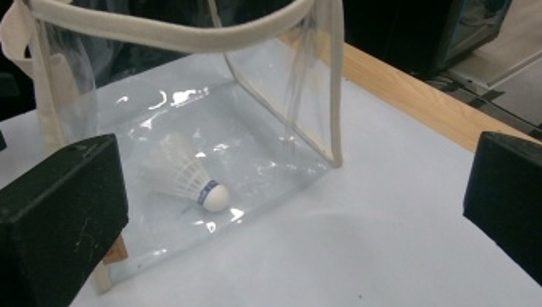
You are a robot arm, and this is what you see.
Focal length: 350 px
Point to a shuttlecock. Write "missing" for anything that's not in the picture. <189, 176>
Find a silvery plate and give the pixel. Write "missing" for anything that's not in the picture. missing
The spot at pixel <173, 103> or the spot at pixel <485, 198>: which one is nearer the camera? the spot at pixel <485, 198>
